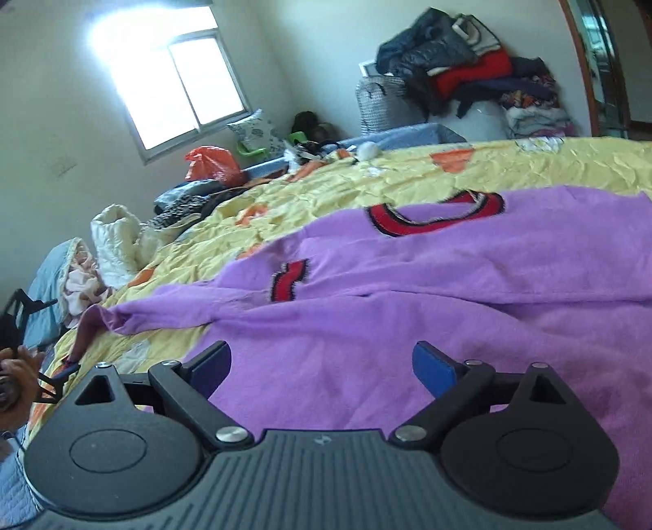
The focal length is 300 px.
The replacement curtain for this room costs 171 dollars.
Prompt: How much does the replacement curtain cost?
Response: The replacement curtain costs 171 dollars.

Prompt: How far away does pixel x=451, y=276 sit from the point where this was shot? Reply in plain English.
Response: 0.220 meters from the camera.

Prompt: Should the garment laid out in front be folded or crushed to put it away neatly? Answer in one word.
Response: Folded

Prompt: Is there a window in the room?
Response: Yes, there is a bright window in the wall on the left.

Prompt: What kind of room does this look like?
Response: It looks like a bedroom.

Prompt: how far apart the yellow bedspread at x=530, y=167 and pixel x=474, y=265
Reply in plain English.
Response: Around 0.292 meters.

